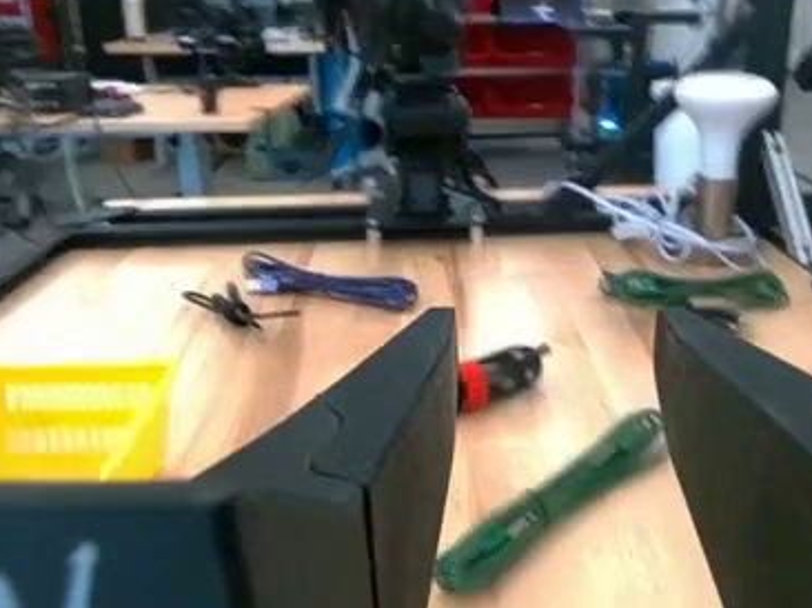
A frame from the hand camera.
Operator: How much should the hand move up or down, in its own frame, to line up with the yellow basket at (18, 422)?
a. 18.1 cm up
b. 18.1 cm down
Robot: b. 18.1 cm down
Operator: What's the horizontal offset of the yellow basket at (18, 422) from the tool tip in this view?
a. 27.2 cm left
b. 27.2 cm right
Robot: a. 27.2 cm left
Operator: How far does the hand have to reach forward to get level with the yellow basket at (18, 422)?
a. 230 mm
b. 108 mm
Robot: a. 230 mm
